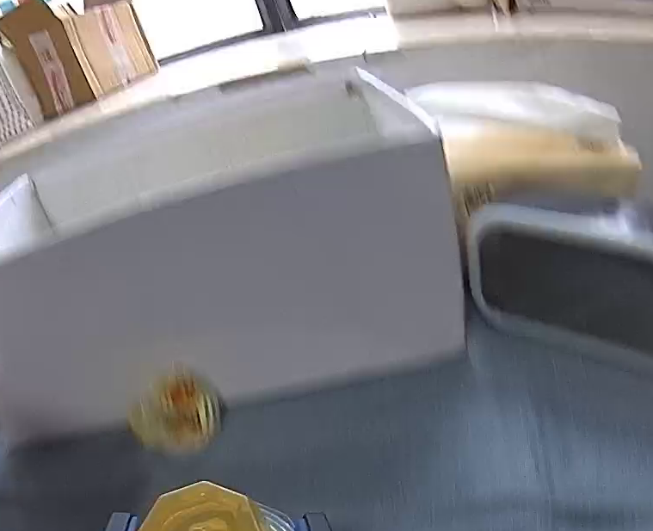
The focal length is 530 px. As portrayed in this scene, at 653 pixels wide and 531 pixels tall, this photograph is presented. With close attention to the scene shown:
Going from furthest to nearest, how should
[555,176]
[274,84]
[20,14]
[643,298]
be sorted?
[20,14] → [274,84] → [555,176] → [643,298]

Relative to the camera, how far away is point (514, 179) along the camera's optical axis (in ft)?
0.97

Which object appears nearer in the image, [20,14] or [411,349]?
[411,349]

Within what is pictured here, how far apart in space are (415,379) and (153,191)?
26.5 cm

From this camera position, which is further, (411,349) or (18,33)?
(18,33)

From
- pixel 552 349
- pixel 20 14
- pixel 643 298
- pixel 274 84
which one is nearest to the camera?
pixel 643 298

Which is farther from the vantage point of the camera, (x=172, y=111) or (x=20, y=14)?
(x=20, y=14)

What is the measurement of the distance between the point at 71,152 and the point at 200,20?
0.60m

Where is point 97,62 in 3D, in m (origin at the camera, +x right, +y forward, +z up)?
(-0.350, 0.776, 0.356)

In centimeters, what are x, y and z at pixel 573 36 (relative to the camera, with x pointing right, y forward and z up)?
(23.2, 41.7, 21.9)

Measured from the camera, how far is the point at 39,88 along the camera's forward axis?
30.49 inches

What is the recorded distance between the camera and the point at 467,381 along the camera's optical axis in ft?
0.85

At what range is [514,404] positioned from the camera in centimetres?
23.7

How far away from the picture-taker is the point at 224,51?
2.972 feet

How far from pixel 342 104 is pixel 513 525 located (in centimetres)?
31.7

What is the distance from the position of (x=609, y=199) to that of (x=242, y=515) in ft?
0.81

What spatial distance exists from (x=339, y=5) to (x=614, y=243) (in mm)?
895

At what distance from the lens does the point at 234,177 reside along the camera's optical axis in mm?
217

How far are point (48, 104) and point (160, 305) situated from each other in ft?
2.42

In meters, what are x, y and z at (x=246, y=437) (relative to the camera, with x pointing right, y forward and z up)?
(-0.039, 0.252, -0.086)

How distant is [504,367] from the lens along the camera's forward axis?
0.858 ft

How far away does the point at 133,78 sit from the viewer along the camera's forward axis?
2.844 ft

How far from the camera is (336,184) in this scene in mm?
222
